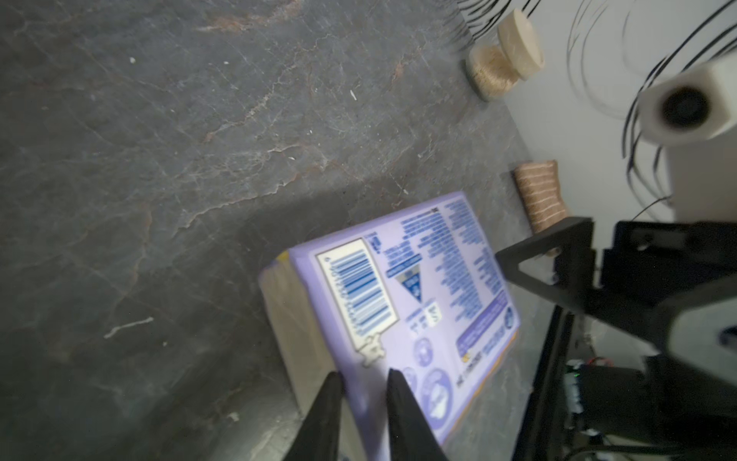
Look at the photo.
### Which is the closer of the two, the spot at pixel [341, 216] or the spot at pixel [240, 227]? Reply in plain English.
The nearer one is the spot at pixel [240, 227].

